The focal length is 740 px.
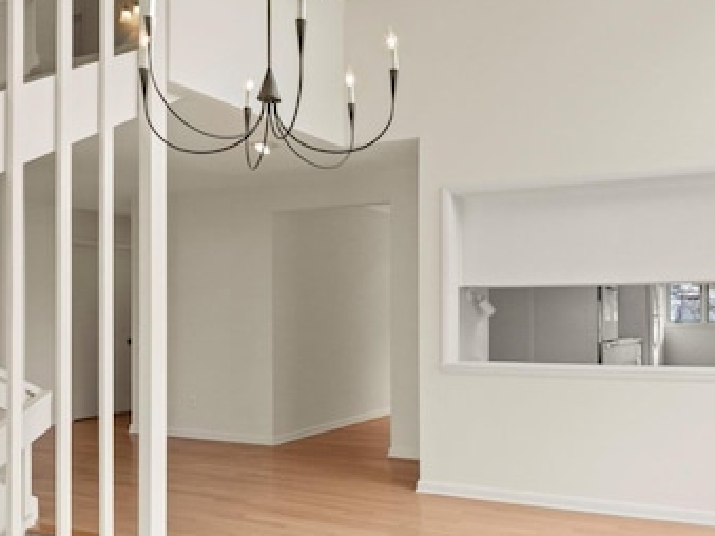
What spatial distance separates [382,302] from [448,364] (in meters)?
3.86

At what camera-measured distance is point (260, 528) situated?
171 inches

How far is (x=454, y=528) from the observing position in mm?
4159

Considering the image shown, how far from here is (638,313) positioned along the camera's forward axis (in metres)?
4.92

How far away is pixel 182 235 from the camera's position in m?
7.77

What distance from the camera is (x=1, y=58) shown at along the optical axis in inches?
167

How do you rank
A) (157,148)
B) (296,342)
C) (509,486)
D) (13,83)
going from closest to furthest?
(13,83)
(157,148)
(509,486)
(296,342)

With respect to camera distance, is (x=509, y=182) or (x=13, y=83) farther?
(x=509, y=182)

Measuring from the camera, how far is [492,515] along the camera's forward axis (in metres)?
4.38

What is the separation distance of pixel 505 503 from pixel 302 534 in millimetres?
1334

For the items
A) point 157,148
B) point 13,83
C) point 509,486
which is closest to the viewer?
point 13,83

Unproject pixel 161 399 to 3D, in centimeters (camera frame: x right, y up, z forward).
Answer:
(-97, -68, 393)

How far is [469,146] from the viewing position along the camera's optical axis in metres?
4.92

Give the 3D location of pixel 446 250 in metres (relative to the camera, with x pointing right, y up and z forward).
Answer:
(0.62, 0.12, 5.02)

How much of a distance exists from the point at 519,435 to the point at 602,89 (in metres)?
2.26

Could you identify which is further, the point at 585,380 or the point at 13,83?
the point at 585,380

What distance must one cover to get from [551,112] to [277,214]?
327 cm

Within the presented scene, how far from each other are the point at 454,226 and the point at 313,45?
153cm

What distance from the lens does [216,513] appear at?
15.5 ft

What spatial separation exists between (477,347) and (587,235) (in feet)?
4.02

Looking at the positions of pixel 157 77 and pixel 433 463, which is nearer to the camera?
pixel 157 77

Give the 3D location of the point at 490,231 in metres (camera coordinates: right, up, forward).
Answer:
(0.92, 0.25, 5.01)

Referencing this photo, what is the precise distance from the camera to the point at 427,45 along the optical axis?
16.7ft
